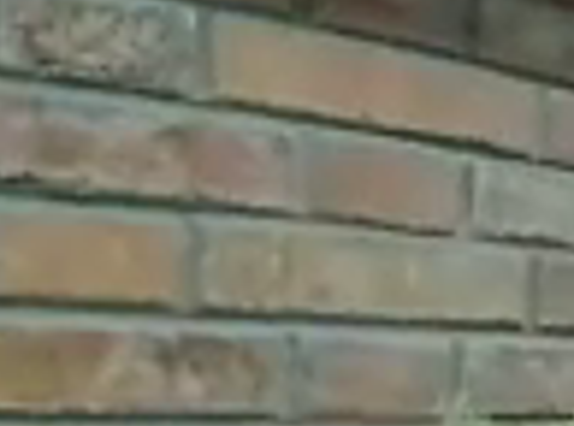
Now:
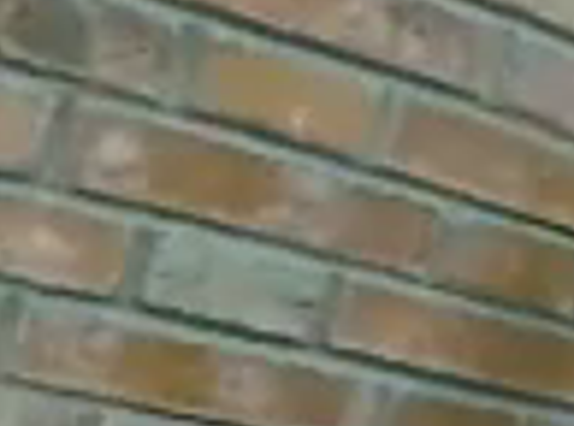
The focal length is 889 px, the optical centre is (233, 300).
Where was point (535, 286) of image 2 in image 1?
out of view
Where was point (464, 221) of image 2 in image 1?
out of view
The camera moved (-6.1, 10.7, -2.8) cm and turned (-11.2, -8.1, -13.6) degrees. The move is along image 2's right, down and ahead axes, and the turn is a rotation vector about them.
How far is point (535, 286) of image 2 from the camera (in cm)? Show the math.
Match in image 1: out of view, so can't triangulate
Depth ≈ 58.6 cm
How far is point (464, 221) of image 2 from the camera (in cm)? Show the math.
Match in image 1: out of view, so can't triangulate
Depth ≈ 56.0 cm
